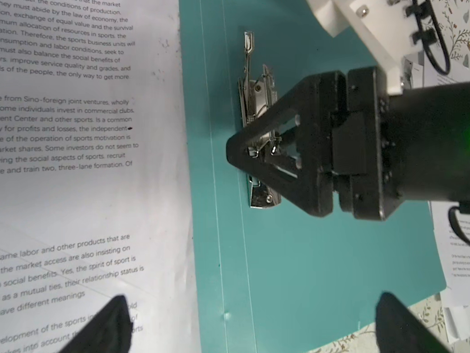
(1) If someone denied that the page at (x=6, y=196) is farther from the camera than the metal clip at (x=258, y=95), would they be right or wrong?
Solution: right
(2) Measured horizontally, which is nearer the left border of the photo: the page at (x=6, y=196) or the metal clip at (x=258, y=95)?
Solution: the page
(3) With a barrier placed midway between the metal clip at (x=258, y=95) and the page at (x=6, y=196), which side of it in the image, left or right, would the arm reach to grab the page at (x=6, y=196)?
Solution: left
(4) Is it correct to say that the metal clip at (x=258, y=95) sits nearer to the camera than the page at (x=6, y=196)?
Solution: no
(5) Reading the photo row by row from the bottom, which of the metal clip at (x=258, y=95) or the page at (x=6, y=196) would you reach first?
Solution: the page
